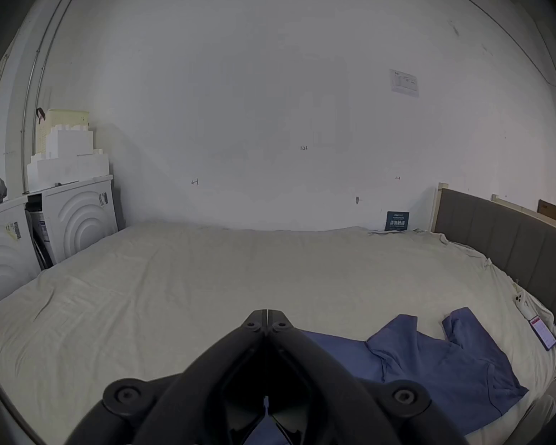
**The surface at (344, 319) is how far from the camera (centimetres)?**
46.3

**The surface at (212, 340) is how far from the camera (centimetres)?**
38.1

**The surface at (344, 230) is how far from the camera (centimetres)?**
113.2

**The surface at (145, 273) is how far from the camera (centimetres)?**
59.0

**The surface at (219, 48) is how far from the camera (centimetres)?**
90.1

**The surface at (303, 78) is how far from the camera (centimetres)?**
96.7

